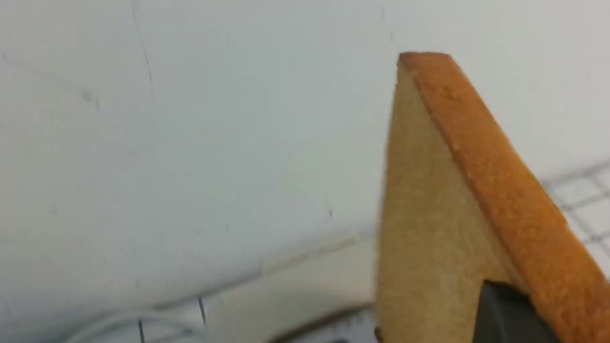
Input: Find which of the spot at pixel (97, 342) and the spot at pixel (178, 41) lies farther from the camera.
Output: The spot at pixel (97, 342)
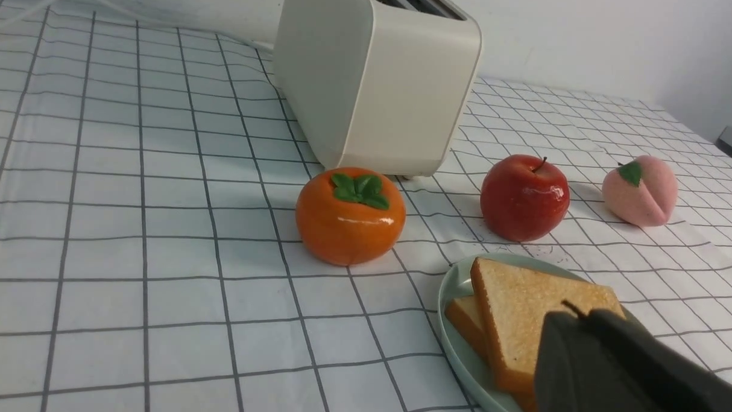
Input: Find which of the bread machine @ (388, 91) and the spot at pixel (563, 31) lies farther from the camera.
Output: The spot at pixel (563, 31)
